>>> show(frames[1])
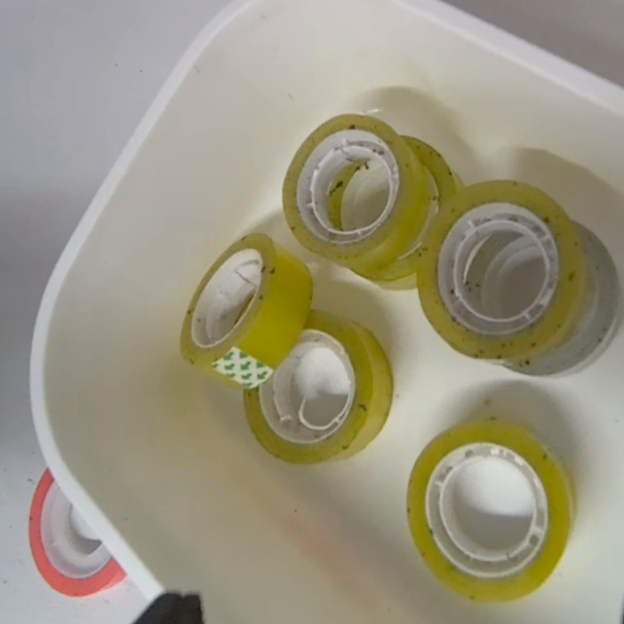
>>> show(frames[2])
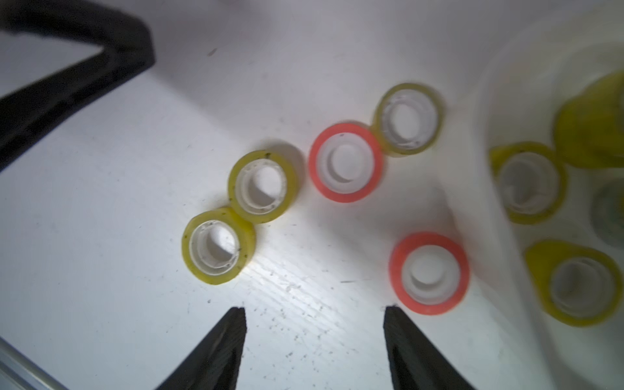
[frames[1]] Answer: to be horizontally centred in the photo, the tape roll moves left.
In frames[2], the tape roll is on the left.
